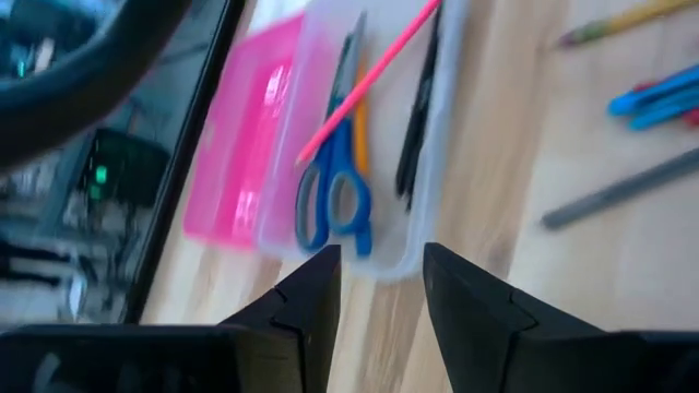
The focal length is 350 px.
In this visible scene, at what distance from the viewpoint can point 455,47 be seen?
0.714 ft

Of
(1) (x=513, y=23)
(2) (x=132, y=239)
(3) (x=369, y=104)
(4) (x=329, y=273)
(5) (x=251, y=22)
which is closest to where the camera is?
(4) (x=329, y=273)

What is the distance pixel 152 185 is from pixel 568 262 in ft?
9.146

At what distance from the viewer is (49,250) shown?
102.61 inches

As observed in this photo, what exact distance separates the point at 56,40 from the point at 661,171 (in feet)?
12.911

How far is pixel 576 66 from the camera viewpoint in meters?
0.189

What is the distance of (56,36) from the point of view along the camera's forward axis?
112.51 inches

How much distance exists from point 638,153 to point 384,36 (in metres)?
0.193

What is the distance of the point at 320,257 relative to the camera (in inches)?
3.73

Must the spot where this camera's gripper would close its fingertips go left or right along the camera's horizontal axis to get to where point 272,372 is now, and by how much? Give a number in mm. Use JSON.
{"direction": "left", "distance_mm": 20}

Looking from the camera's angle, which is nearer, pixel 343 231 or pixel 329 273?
pixel 329 273

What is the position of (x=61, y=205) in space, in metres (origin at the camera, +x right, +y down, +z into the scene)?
(-1.884, 0.034, 2.271)

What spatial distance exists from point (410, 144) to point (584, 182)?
0.100 m

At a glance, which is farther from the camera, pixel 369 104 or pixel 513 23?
pixel 369 104

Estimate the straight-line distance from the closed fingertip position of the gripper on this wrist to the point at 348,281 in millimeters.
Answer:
143

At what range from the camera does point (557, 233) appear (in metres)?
0.174

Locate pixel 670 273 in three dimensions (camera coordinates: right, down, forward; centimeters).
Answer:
(13.2, 3.0, 14.5)

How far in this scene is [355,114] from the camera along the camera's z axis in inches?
10.44

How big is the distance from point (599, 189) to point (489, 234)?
5.6cm

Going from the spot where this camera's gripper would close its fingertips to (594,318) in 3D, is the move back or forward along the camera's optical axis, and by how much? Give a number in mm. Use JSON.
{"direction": "forward", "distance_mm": 47}

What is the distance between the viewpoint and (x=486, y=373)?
6.7 cm

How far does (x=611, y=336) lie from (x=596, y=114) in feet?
0.579

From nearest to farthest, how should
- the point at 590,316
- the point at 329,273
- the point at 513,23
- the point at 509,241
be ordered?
1. the point at 329,273
2. the point at 590,316
3. the point at 509,241
4. the point at 513,23

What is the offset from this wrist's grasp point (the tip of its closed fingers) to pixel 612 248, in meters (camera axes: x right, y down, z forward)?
(0.108, 0.003, 0.049)

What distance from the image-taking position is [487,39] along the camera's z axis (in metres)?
0.227

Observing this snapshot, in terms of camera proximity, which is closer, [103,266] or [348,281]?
[348,281]

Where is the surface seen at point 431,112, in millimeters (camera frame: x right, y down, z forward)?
(44, -49, 196)
